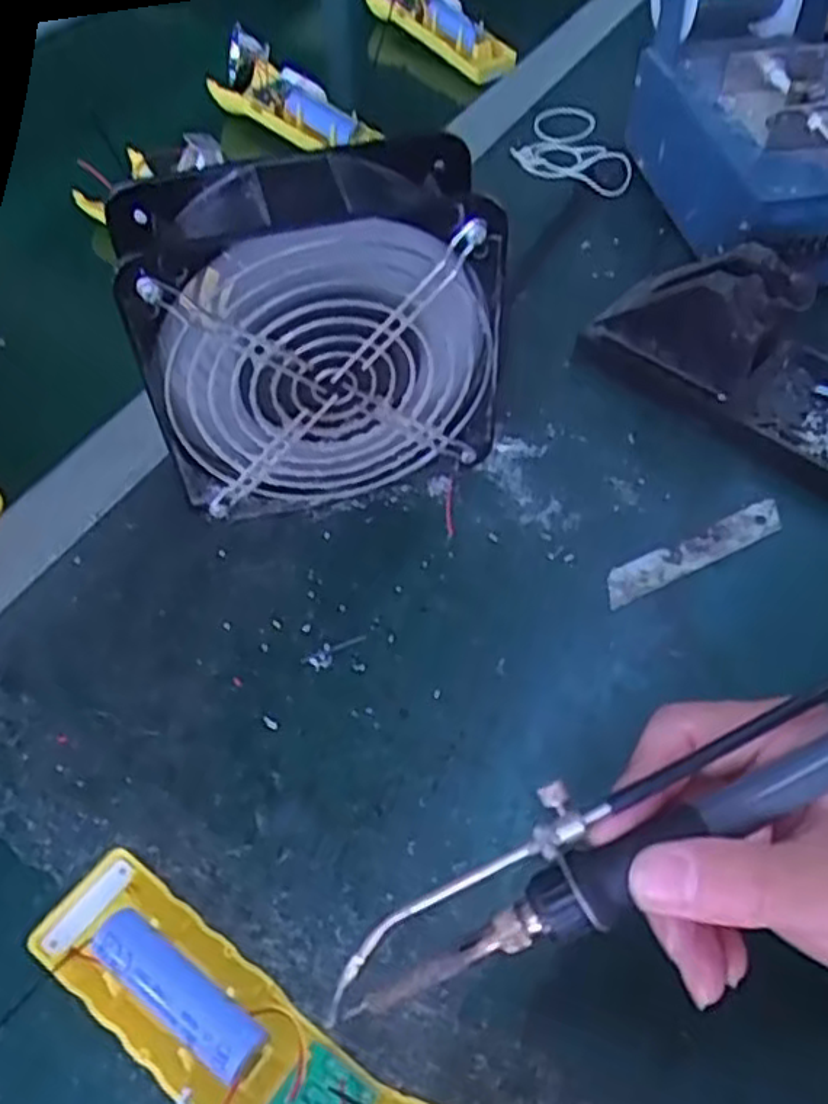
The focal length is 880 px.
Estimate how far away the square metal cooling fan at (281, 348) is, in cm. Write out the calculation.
Opposite edges: (113, 297), (502, 297)
Actual size ≈ 16.9 cm
Apparent size = 502 - 113 = 389 px
Depth = focal length · actual size / apparent size = 880 · 16.9 / 389 = 38.2 cm
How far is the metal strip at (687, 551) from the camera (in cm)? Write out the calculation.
Opposite edges: (608, 593), (779, 511)
Actual size ≈ 8.8 cm
Apparent size = √((779 - 608)² + (593 - 511)²) = 190 px
Depth = focal length · actual size / apparent size = 880 · 8.8 / 190 = 40.8 cm
